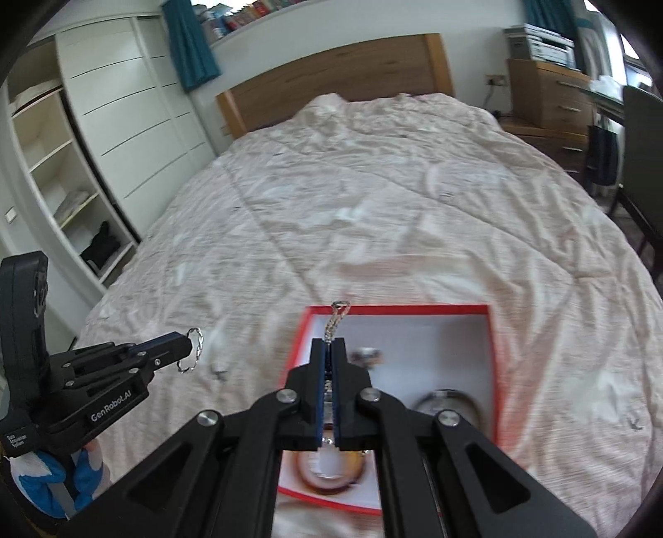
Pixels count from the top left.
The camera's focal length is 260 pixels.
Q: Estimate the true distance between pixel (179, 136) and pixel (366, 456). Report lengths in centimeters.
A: Approximately 196.5 cm
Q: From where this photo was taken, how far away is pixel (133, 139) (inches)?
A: Approximately 38.9 in
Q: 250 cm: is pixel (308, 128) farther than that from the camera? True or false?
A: False
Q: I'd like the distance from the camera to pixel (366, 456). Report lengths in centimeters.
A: Approximately 19.3 cm
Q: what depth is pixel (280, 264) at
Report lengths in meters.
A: Approximately 0.427 m
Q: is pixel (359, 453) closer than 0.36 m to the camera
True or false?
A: True
